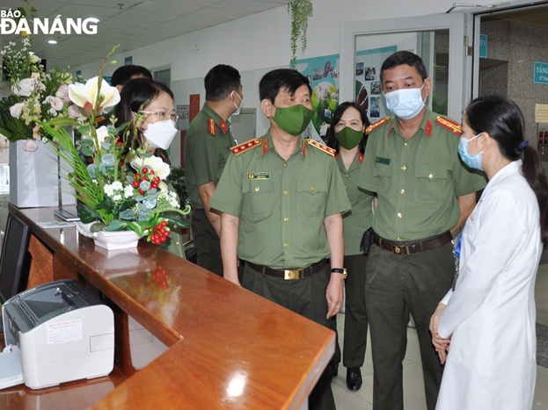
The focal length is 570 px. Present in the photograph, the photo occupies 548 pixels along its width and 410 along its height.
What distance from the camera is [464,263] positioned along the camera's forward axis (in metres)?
1.90

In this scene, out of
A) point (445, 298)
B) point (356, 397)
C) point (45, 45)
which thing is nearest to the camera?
point (445, 298)

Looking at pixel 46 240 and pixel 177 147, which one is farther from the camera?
pixel 177 147

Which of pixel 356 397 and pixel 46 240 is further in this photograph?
pixel 356 397

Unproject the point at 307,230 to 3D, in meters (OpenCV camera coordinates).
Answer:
(0.14, 0.10, 2.33)

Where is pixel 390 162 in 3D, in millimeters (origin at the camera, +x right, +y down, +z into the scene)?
(522, -190, 2576)

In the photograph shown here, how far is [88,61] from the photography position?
1227 centimetres

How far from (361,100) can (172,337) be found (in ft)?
13.0

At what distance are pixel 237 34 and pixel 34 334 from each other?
6.42 meters

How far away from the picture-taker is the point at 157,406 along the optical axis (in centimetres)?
84

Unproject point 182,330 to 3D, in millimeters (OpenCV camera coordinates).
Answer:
(-178, 245, 1120)

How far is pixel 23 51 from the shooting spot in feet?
8.89

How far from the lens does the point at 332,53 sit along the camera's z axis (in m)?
5.78

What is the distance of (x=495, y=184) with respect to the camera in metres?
1.86

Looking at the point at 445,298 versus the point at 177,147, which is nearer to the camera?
the point at 445,298

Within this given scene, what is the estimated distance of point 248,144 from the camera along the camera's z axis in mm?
2414

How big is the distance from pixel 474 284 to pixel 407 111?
0.91 meters

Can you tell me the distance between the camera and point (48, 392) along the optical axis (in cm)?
149

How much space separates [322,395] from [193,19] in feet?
20.2

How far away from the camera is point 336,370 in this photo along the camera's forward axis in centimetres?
339

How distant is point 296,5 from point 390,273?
4.39 m

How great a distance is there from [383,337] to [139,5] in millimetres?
5578

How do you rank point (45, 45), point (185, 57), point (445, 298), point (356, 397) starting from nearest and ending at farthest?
1. point (445, 298)
2. point (356, 397)
3. point (185, 57)
4. point (45, 45)
